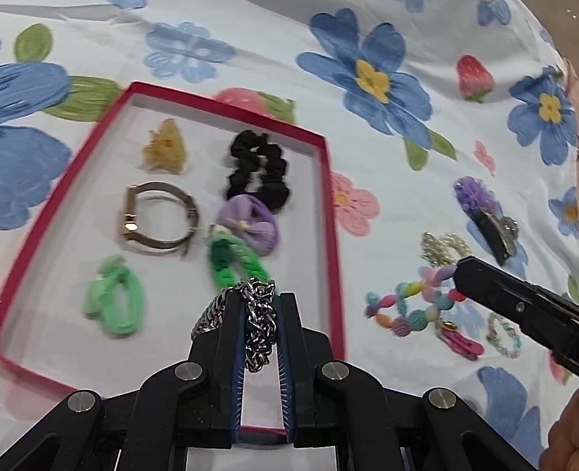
(1) i need the depth for point [537, 164]
Give it in centimetres. Answer in a sentence.
Solution: From the lens, point [537, 164] is about 67.1 cm away.
(2) i need the depth for point [229, 65]
Give it in centimetres. Answer in a sentence.
Solution: From the lens, point [229, 65] is about 39.3 cm away.
(3) i need the depth for point [386, 407]
Give it in centimetres. Answer in a sentence.
Solution: From the lens, point [386, 407] is about 6.9 cm away.
(4) i need the depth for point [411, 263]
Give it in centimetres. Answer in a sentence.
Solution: From the lens, point [411, 263] is about 35.0 cm away.
